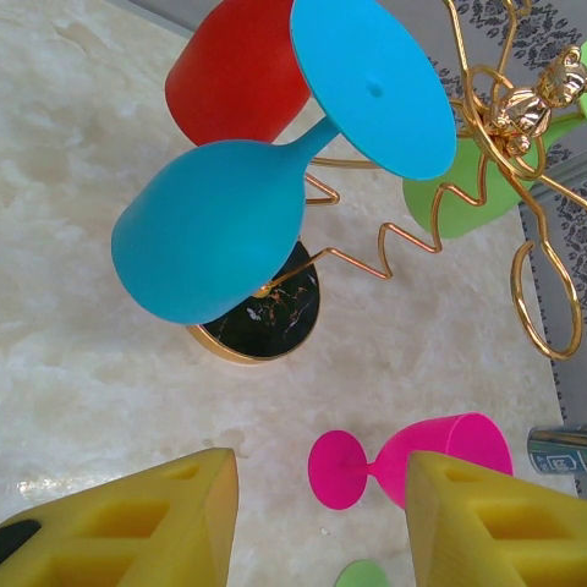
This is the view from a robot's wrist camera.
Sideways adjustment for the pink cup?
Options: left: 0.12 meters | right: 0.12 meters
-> right: 0.12 meters
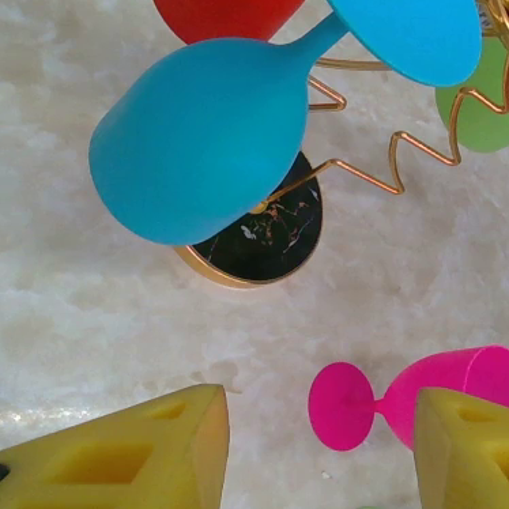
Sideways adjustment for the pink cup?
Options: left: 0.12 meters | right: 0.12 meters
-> right: 0.12 meters
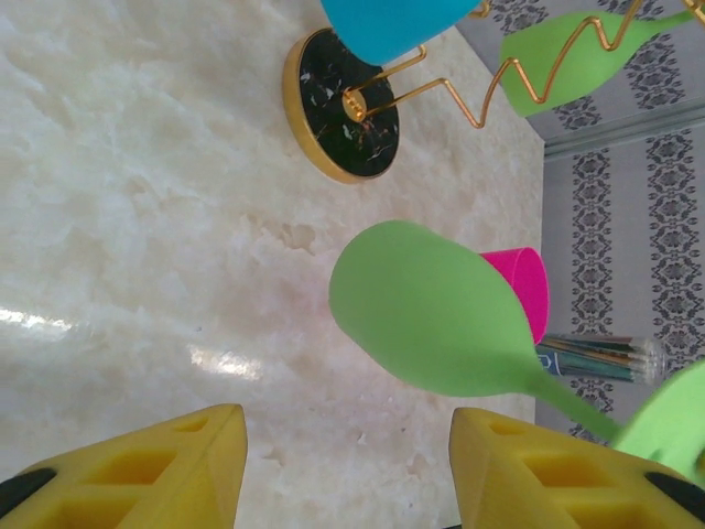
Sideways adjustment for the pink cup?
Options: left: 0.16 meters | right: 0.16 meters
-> right: 0.16 meters
